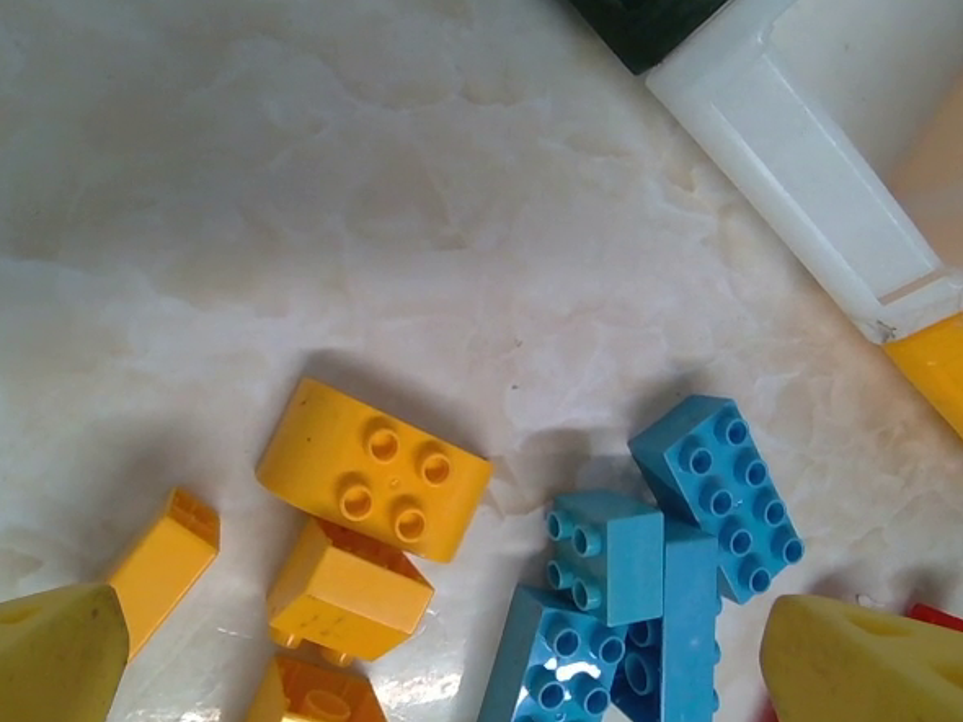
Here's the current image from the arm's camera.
Prompt: If the image were flipped horizontally, which would be further left, the blue brick at [699, 459] or the yellow brick at [165, 562]?
Response: the blue brick

Prompt: After mirroring the image horizontally, which of the two has the larger x coordinate, the yellow lego at [361, 471] or the yellow brick at [165, 562]?
Response: the yellow brick

Prompt: If the yellow lego at [361, 471] is dragged toward the blue brick at [699, 459], which side of the yellow lego at [361, 471] trails, left or right?
Response: left

